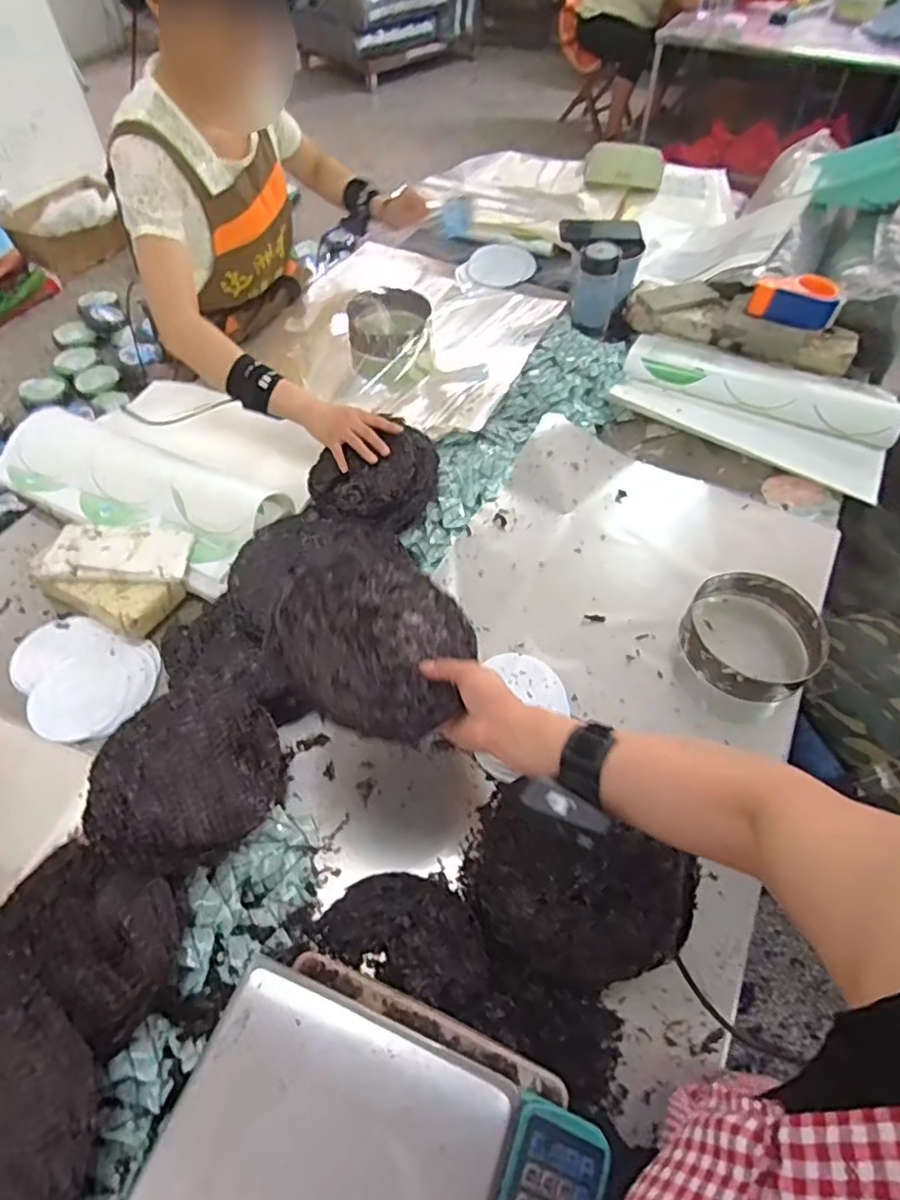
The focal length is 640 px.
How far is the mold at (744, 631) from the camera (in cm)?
87.9
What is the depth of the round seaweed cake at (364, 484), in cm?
99.9
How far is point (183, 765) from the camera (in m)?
0.70
